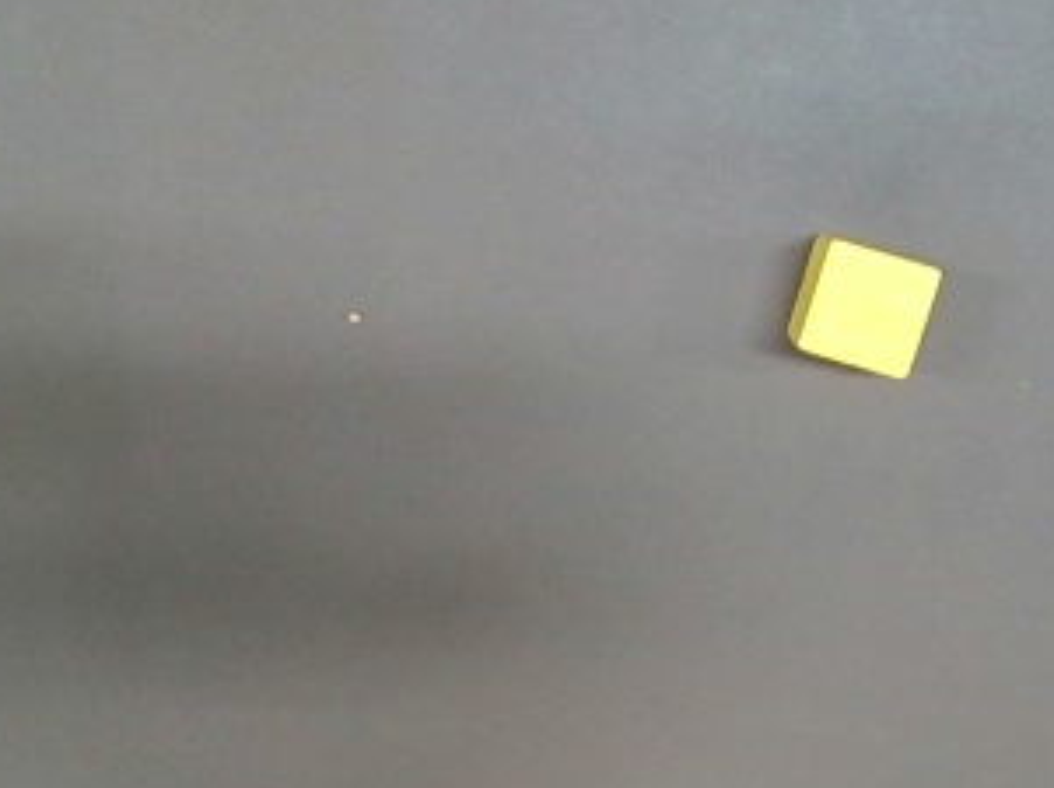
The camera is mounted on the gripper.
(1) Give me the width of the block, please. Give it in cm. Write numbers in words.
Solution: six centimetres
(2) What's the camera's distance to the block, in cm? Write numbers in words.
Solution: fifty-eight centimetres
